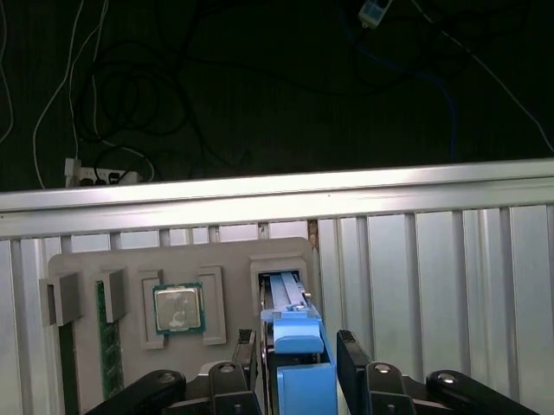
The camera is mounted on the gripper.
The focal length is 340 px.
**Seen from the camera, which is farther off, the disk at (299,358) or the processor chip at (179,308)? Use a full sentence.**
In this photo, of the disk at (299,358) and the processor chip at (179,308), the more distant one is the processor chip.

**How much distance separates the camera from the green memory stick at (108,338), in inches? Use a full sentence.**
The camera is separated from the green memory stick at (108,338) by 10in.

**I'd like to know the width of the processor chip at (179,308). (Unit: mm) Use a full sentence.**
Edge to edge, the processor chip at (179,308) spans 37mm.

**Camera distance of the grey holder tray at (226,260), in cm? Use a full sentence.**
The camera sees the grey holder tray at (226,260) at a depth of 27cm.

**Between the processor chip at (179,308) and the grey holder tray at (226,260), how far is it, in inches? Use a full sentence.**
Measured in 3D, the distance from the grey holder tray at (226,260) to the processor chip at (179,308) is 2in.

